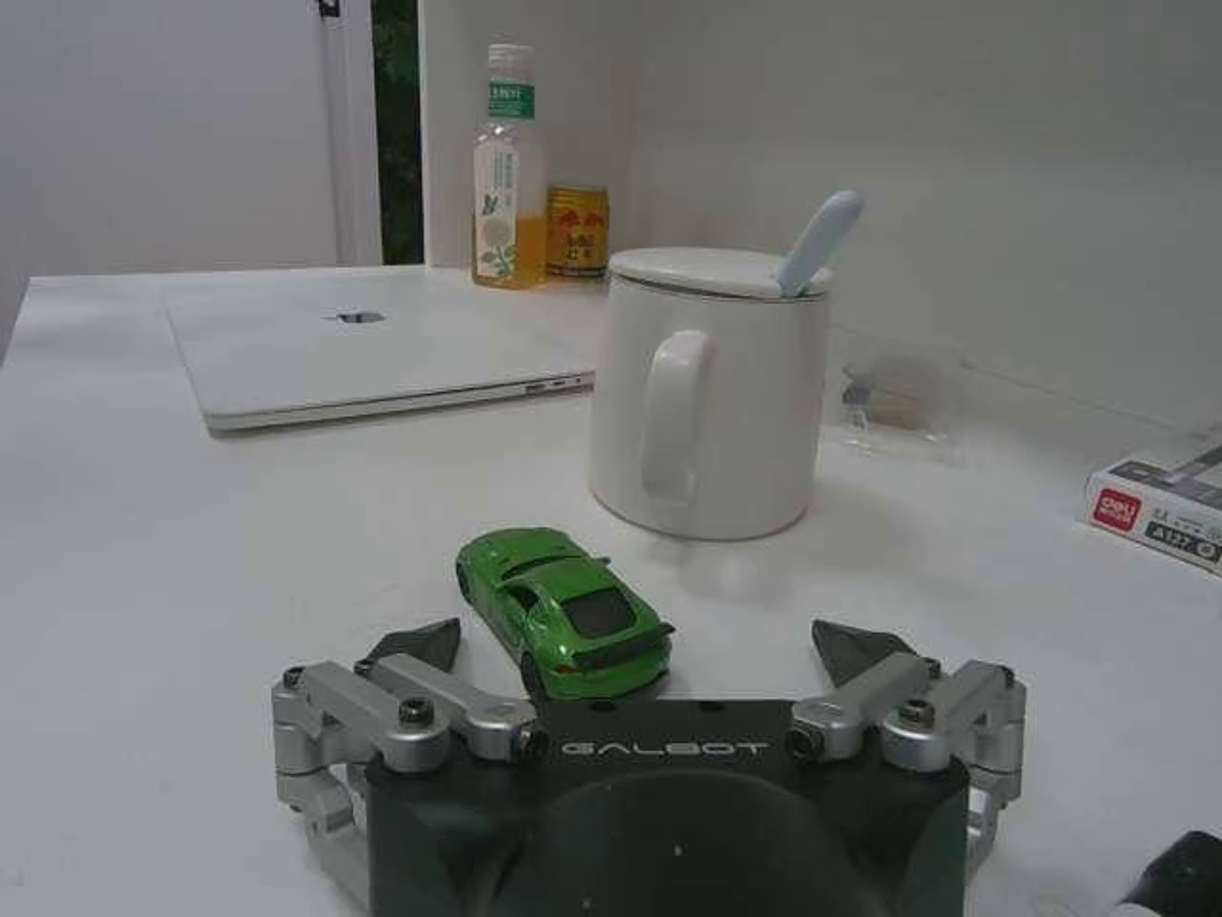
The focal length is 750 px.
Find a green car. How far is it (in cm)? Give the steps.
Location: (583, 639)
Endpoints: (506, 649), (613, 575)
Span in pixels = sqrt((613 - 506)**2 + (649 - 575)**2) = 130 px
True span ~ 3.5 cm
Distance = focal length * true span / span in pixels = 750 * 3.5 / 130 = 20.2 cm
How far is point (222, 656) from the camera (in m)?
0.204
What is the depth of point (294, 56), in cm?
191.7
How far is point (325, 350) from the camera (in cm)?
44.0
